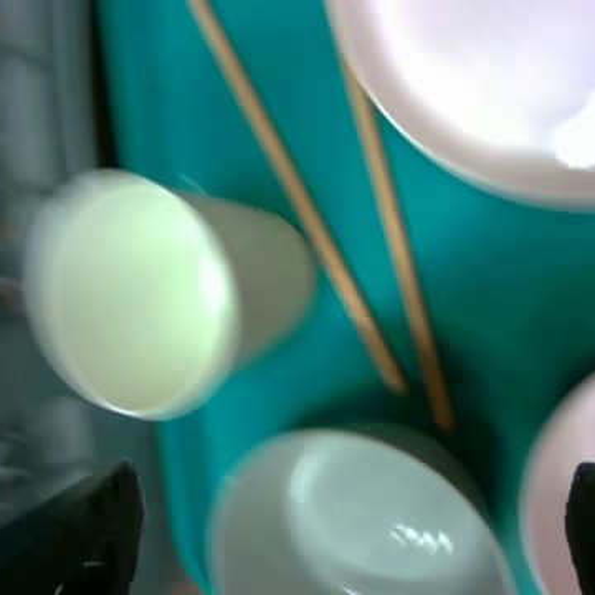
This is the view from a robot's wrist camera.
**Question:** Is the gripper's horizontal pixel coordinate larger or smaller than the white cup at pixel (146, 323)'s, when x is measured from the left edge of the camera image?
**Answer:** Larger.

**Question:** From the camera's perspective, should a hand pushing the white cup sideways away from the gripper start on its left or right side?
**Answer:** Right.

